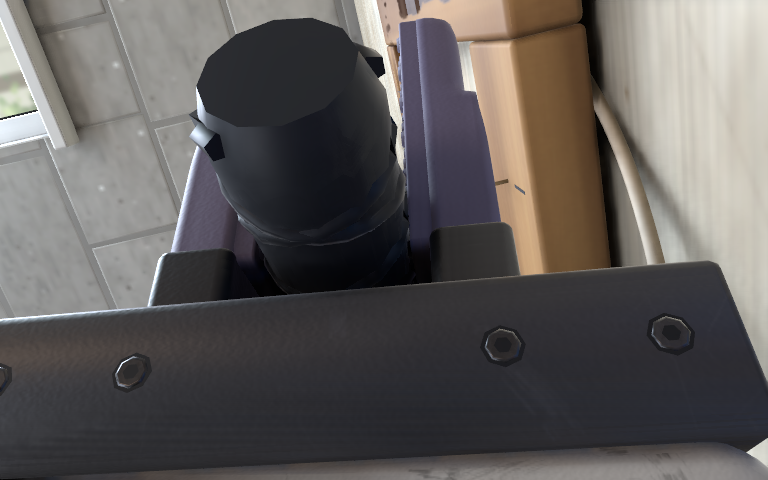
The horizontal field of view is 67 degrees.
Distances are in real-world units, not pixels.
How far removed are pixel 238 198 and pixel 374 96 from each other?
0.78 inches

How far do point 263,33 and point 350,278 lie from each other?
3.3cm

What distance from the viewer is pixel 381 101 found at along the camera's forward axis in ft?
0.214

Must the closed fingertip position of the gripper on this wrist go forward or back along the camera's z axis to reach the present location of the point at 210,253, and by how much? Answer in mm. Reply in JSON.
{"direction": "back", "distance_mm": 45}

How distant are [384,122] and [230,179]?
0.019 metres

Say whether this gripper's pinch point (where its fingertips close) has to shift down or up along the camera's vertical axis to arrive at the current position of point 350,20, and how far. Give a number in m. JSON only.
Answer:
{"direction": "up", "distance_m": 0.427}

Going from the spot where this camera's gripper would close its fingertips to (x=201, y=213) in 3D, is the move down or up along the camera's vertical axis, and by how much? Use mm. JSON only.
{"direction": "down", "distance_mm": 27}

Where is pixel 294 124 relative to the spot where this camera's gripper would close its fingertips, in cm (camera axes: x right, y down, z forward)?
(-0.3, 1.9, -7.0)

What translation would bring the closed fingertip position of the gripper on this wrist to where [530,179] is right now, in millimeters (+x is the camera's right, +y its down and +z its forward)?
(53, 11, 59)

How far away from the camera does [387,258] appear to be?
3.17 inches

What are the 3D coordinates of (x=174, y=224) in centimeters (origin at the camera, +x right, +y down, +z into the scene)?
(-47.4, -3.5, 130.3)

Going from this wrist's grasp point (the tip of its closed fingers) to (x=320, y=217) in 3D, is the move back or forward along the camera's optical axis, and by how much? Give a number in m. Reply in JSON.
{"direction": "back", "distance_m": 0.061}

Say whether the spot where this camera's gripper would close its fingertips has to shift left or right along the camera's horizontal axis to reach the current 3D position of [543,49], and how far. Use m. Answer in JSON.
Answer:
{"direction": "right", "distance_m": 0.054}

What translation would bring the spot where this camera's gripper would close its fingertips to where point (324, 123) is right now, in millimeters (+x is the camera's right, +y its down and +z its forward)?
(0, 19, -69)

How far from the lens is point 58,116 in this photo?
1.156 meters

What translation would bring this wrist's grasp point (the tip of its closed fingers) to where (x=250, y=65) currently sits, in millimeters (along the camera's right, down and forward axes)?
(-9, 12, -64)

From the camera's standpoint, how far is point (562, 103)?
17.9 cm

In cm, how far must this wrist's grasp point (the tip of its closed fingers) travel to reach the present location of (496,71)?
8.3

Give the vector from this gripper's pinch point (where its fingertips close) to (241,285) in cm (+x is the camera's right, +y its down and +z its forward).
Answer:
(-1.5, 3.7, -4.2)

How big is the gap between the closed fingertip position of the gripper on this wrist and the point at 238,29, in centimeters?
116.8
